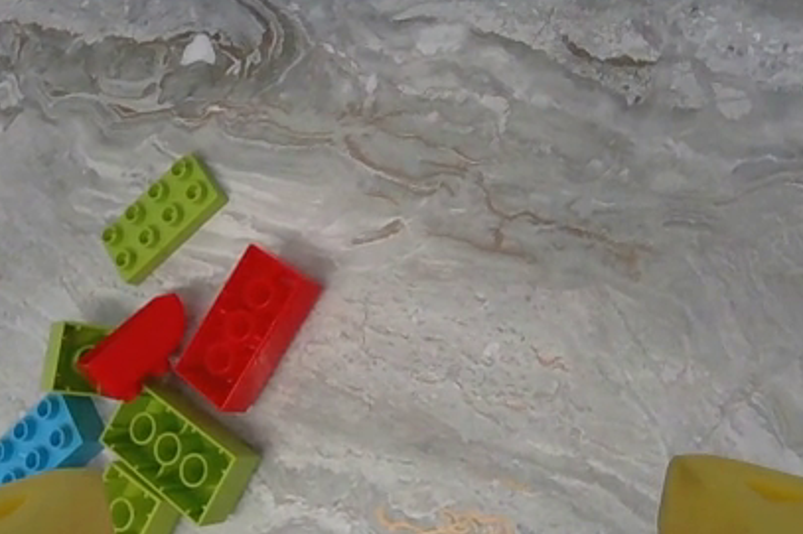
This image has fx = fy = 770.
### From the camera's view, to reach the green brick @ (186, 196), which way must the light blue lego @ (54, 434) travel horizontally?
right

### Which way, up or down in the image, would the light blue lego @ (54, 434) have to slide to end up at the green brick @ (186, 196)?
up

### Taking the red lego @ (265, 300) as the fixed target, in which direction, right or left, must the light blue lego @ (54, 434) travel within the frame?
right

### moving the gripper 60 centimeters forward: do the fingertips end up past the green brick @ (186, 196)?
Yes

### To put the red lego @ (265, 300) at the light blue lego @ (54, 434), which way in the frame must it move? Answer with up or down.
down

